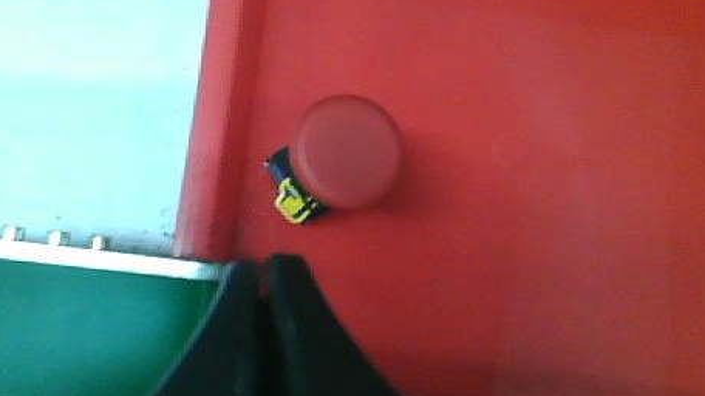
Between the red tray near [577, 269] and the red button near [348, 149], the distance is 137 millimeters.
